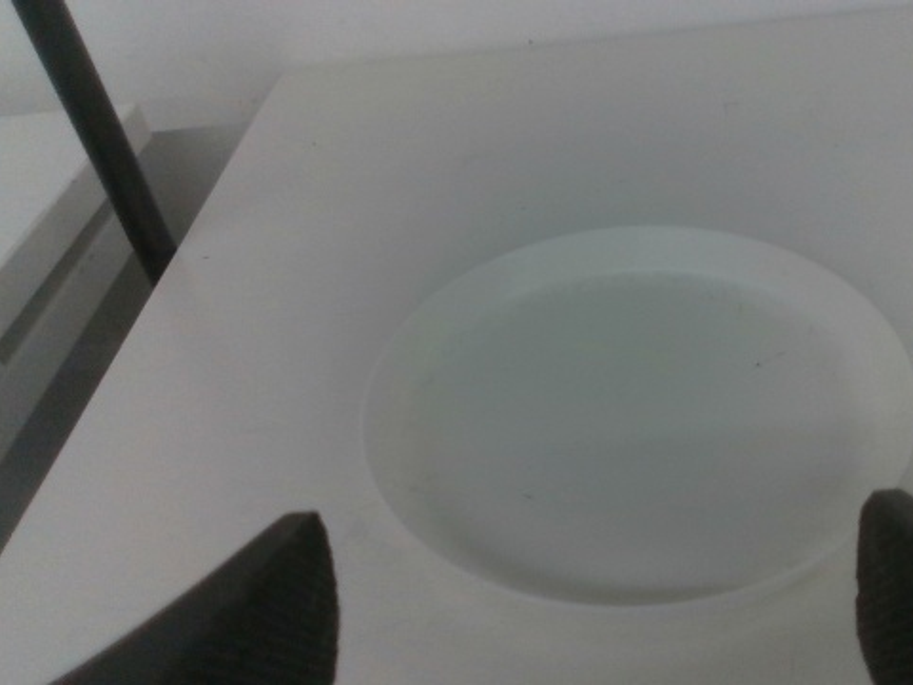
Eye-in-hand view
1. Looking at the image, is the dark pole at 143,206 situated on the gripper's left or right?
left
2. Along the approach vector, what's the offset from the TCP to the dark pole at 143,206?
30.7 cm
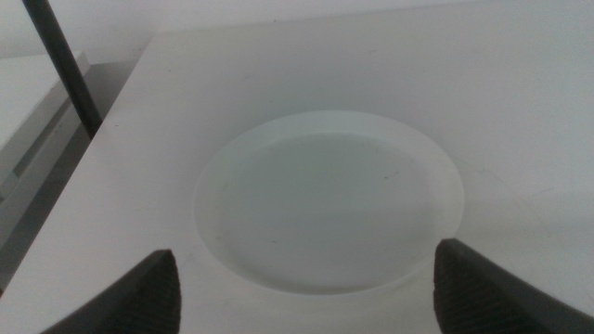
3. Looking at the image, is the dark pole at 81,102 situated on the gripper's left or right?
left
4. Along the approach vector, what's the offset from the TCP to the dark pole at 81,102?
30.3 cm
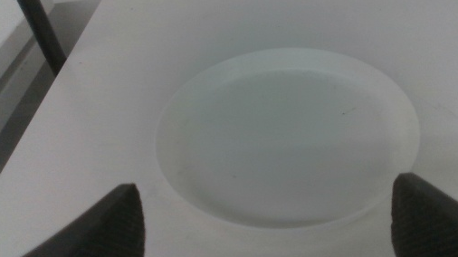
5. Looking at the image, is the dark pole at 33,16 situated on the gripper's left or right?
left
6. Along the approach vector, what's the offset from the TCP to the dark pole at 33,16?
29.5 cm
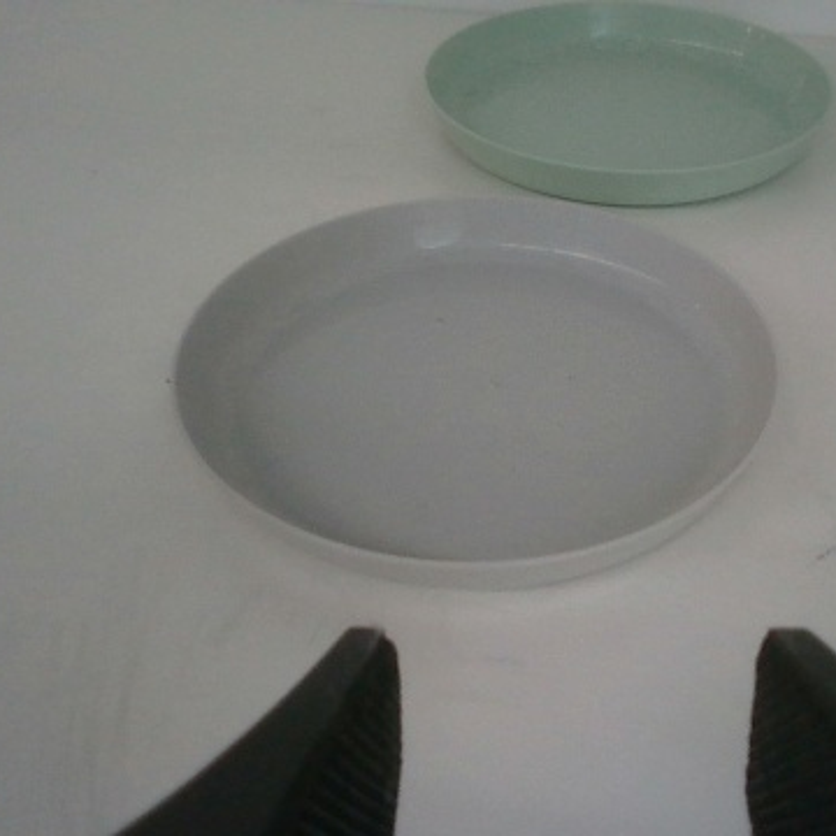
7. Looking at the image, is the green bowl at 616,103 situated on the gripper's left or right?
right
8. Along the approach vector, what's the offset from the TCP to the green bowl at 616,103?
43.0 cm
